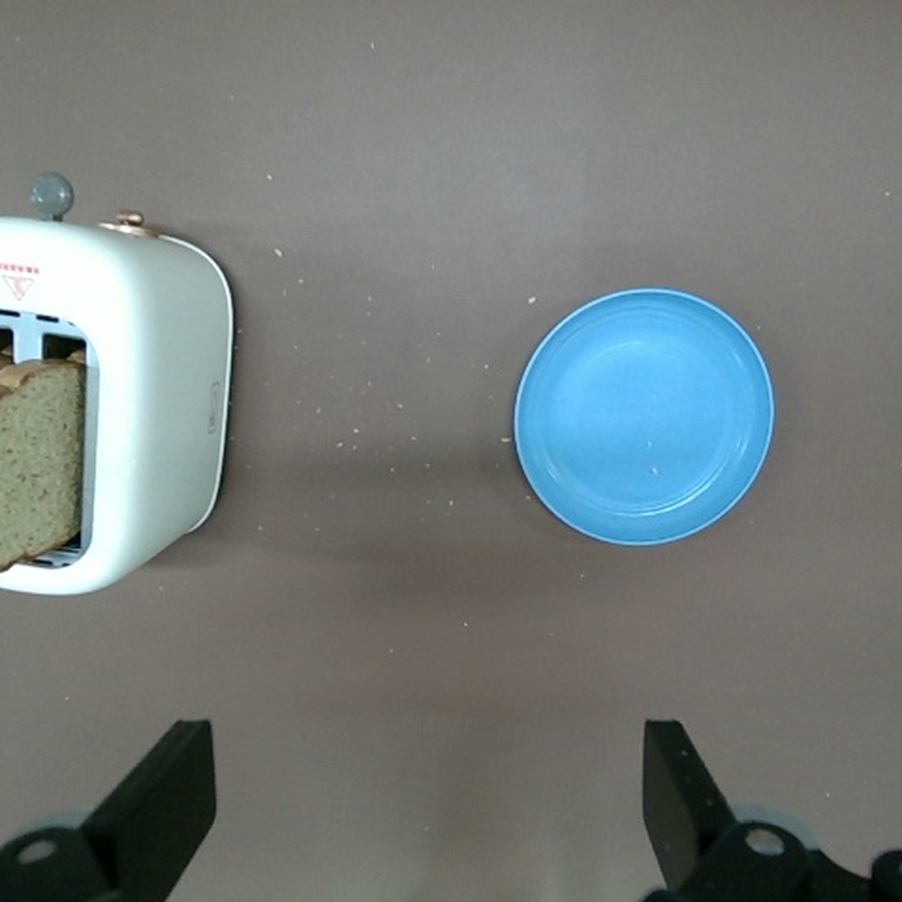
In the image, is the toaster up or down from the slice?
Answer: Up.
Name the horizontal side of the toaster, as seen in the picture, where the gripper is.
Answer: Right.
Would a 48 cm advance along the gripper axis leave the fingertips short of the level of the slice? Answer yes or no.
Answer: No.
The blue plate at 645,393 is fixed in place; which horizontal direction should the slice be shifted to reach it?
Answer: Right.
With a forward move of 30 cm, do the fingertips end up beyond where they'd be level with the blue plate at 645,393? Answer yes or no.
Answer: No.
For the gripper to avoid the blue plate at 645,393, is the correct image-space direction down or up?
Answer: Down.
